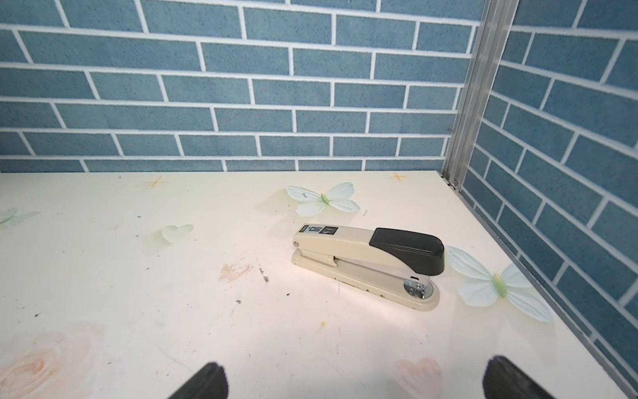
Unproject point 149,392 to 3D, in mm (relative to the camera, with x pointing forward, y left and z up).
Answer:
(190, 115, -124)

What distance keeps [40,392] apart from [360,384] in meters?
0.217

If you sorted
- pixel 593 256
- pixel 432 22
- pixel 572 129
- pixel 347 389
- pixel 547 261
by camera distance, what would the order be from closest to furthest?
pixel 347 389
pixel 593 256
pixel 572 129
pixel 547 261
pixel 432 22

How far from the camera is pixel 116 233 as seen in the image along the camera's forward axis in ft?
1.084

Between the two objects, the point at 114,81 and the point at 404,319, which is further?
the point at 114,81

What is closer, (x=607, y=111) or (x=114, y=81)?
(x=607, y=111)

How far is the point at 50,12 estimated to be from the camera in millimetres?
375

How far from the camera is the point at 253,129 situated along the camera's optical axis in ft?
1.495

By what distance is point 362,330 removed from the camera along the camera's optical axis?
225 millimetres

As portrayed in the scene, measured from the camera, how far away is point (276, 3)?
37.5cm

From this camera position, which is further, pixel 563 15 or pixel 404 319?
pixel 563 15

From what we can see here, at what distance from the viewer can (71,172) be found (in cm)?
47.7

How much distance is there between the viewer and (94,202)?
38.3cm

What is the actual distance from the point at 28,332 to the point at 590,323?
522 mm

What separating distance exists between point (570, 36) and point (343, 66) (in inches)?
10.87

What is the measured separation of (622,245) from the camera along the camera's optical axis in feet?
0.750

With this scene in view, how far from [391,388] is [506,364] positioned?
5.33 inches

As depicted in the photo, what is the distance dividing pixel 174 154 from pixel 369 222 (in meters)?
0.340

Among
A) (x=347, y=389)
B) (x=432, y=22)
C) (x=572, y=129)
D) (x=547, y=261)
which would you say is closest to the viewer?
(x=347, y=389)

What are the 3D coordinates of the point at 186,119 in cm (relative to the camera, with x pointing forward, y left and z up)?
(44.5, 20.4, 11.4)

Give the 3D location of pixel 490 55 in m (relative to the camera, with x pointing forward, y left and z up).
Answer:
(0.393, -0.262, 0.203)

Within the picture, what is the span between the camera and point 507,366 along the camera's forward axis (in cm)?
7.7

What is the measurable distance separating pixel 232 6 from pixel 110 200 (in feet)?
0.952
